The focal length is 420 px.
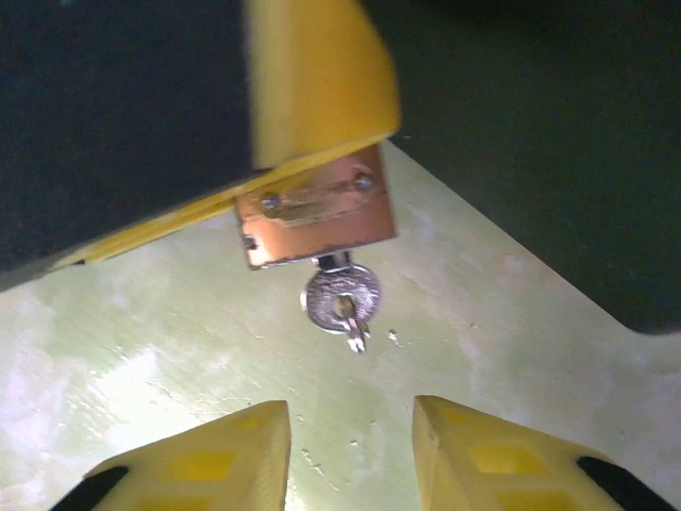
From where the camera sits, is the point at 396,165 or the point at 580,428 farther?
the point at 396,165

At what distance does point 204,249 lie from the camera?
0.497 feet

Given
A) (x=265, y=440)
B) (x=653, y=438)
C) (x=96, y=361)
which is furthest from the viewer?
(x=96, y=361)

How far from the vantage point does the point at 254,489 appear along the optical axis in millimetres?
61

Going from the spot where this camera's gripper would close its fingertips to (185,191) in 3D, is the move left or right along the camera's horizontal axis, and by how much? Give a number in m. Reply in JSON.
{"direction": "left", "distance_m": 0.019}

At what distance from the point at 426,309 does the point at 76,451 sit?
129 mm

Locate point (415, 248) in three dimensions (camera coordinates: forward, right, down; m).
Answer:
(0.144, 0.025, -0.003)

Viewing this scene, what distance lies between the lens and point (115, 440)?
140 mm

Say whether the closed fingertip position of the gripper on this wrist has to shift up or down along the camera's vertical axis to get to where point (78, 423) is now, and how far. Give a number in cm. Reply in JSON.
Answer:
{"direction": "down", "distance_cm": 2.1}

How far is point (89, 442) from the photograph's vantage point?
0.14 meters

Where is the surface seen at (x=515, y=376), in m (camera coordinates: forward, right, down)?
(0.132, 0.055, 0.039)

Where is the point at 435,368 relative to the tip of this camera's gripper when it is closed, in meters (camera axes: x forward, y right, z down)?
(0.042, 0.028, 0.000)

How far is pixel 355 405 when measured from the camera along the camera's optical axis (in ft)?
0.44

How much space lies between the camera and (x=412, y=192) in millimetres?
149

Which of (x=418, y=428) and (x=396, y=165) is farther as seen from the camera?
(x=396, y=165)

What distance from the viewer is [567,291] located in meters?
0.14

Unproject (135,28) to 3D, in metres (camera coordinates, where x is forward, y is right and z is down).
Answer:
(0.043, -0.022, -0.024)

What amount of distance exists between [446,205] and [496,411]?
2.75 inches

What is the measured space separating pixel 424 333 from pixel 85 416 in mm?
120

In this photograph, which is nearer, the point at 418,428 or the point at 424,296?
the point at 418,428

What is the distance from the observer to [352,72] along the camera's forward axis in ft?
0.20

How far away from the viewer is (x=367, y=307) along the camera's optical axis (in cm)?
8.7

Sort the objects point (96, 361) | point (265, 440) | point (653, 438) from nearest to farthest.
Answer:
point (265, 440) < point (653, 438) < point (96, 361)

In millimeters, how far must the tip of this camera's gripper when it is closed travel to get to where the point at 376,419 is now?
44

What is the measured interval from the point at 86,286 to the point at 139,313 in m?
0.02

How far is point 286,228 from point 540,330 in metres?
0.10

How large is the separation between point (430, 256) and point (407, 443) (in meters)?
0.06
